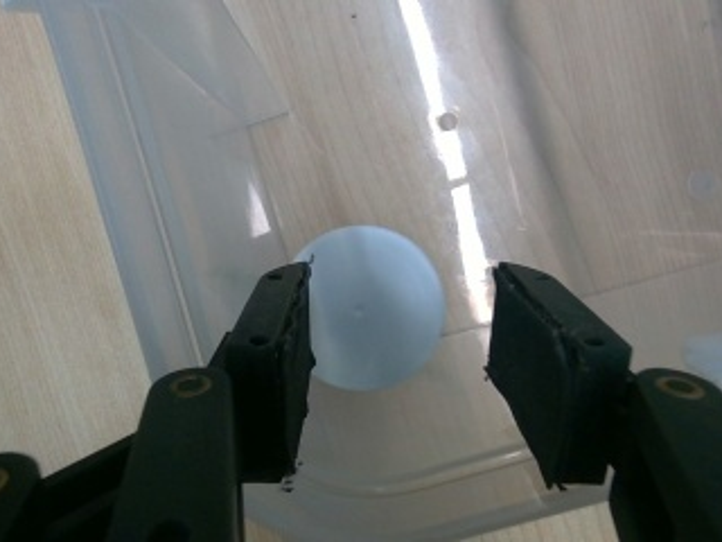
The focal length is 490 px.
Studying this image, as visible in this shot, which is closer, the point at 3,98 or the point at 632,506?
the point at 632,506

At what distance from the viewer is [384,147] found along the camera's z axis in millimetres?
172

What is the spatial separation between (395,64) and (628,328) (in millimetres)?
125

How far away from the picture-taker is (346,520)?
0.595 ft

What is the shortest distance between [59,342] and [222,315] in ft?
0.203

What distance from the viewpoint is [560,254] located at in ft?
0.568

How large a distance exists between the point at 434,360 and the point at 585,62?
0.116 meters

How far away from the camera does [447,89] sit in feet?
0.557

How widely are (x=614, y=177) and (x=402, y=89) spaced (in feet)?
0.263

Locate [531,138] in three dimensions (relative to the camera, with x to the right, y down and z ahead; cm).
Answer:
(5.9, -4.6, 17.1)

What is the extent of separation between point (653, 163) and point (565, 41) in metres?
0.052

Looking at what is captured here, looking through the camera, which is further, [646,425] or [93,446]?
[93,446]

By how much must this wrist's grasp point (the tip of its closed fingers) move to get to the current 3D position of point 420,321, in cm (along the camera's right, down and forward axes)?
(1.2, 1.1, 5.9)

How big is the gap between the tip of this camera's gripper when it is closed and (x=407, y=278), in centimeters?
5.8

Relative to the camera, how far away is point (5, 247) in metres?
0.178

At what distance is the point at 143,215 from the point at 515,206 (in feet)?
0.435

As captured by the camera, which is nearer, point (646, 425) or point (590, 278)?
point (646, 425)

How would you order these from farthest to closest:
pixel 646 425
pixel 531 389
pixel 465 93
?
pixel 465 93 > pixel 531 389 > pixel 646 425

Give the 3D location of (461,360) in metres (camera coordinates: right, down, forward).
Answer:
(0.036, 0.032, 0.177)

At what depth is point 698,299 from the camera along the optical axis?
0.571ft

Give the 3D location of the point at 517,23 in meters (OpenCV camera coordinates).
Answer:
(0.054, -0.085, 0.168)

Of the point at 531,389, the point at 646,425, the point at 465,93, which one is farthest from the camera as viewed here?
the point at 465,93

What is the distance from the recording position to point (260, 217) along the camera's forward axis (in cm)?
17.5

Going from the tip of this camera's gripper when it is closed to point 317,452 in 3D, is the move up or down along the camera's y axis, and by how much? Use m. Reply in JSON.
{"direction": "down", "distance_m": 0.060}

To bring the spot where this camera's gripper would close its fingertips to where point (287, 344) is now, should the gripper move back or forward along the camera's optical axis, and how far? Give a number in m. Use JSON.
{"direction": "back", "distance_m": 0.036}

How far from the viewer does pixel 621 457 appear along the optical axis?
0.070 meters

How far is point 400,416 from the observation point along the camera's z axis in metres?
0.179
